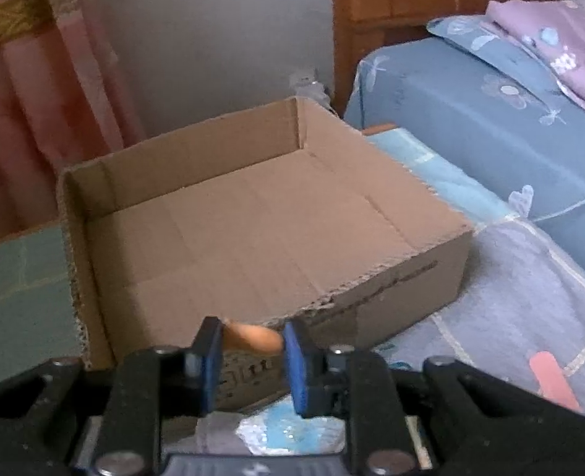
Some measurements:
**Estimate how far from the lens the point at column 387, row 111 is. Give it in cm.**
105.3 cm

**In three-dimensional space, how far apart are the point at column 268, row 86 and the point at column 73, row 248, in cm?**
102.8 cm

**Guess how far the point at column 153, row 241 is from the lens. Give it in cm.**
38.9 cm

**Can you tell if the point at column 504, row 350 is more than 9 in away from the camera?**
yep

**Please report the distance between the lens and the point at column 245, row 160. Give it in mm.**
470 mm

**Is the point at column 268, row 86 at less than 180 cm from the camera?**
yep

